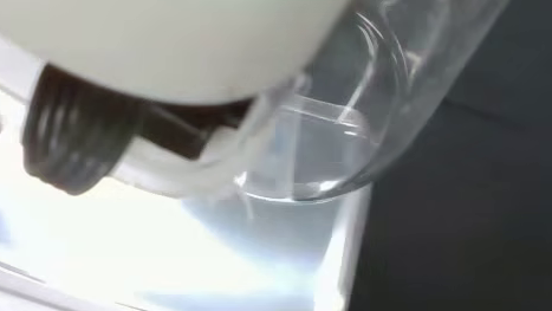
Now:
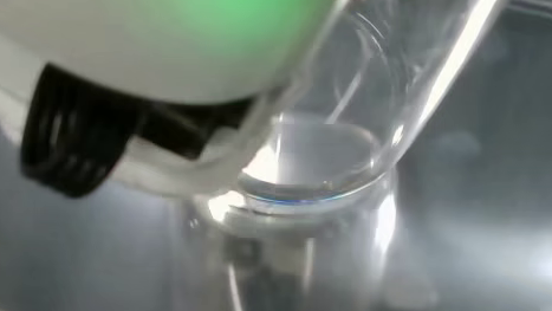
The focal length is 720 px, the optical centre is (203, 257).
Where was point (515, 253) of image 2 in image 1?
[270, 234]
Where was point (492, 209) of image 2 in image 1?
[261, 213]
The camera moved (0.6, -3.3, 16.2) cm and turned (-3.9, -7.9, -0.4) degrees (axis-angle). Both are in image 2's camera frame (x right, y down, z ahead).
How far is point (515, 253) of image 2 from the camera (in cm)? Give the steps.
Match in image 1: (270, 234)
Lens distortion: small
Corrected for the turn = (270, 234) rotated by (3.9, 7.9, 0.4) degrees = (373, 184)
Shift in x = 373 − 515 = -142 px
Pixels from centre = 373 − 203 = 170 px
Depth = (focal length × move right − pixels from centre × move ahead) ÷ shift = (720 × 0.6 − 170 × 16.2) ÷ (-142) = (432 − 2754) ÷ (-142) = -2322 ÷ (-142) = 16.4 cm
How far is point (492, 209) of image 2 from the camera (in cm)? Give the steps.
Match in image 1: (261, 213)
Lens distortion: small
Corrected for the turn = (261, 213) rotated by (3.9, 7.9, 0.4) degrees = (364, 163)
Shift in x = 364 − 492 = -128 px
Pixels from centre = 364 − 203 = 161 px
Depth = (focal length × move right − pixels from centre × move ahead) ÷ shift = (720 × 0.6 − 161 × 16.2) ÷ (-128) = (432 − 2608.2) ÷ (-128) = -2176.2 ÷ (-128) = 17.0 cm
